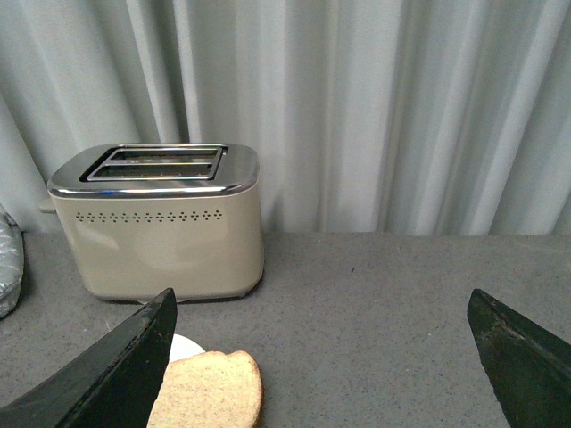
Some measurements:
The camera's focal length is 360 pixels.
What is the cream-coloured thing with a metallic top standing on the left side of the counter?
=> A toaster
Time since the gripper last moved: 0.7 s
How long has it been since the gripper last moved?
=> It has been 0.7 seconds since the gripper last moved.
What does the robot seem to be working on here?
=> It seems to be handling a slice of bread near a toaster, perhaps to make toast.
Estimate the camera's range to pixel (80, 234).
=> 425 millimetres
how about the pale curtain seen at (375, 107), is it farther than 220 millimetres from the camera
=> yes
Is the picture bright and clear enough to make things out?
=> Yes, the scene is evenly lit and the main objects are clear enough to recognise.
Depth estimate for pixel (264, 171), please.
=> 641 millimetres
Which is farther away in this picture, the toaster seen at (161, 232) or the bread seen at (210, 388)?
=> the toaster
